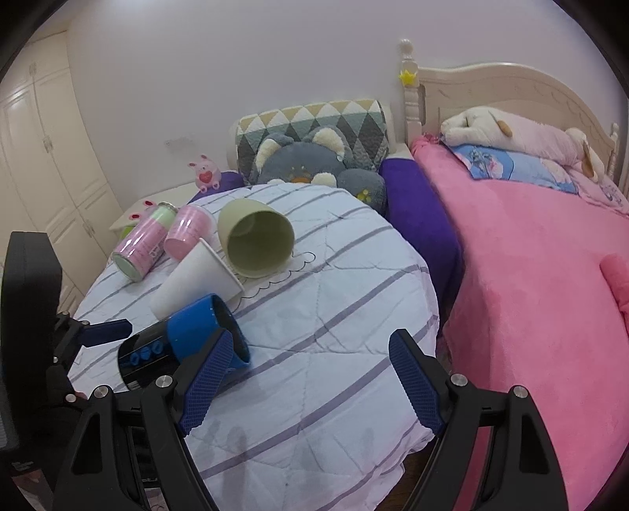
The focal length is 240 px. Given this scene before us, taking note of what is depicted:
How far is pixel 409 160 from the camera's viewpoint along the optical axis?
785mm

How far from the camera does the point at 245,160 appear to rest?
973 mm

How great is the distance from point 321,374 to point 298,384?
19 millimetres

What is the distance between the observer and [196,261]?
208mm

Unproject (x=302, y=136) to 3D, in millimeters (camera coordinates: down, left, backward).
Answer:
(-534, 29, -877)

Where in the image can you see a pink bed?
[531,256]

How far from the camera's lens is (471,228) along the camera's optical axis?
486mm

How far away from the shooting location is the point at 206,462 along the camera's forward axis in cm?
12.7

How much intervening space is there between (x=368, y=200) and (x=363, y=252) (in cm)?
51.4

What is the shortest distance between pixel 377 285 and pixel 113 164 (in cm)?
207.2

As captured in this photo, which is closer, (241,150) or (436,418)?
(436,418)

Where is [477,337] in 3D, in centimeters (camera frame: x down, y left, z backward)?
(13.6, -33.4, -38.8)

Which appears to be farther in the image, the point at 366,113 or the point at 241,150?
the point at 241,150

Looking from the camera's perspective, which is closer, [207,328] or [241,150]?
[207,328]

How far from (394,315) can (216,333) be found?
0.504 feet

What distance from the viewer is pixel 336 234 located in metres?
0.30

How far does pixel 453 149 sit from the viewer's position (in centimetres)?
75.4

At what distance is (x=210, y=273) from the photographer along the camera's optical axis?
20.5 centimetres
